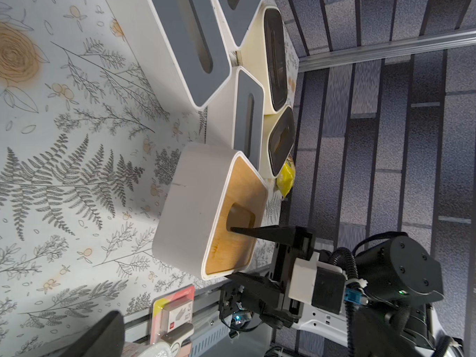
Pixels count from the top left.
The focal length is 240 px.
Query: Tell me how much farther the gripper must advance to line up with the wood-lidded tissue box at (216, 198). I need it in millimetres.
Result: 126 millimetres
Query: Relative to the gripper, is the wood-lidded tissue box at (216, 198) on the left? True or false?
Result: True
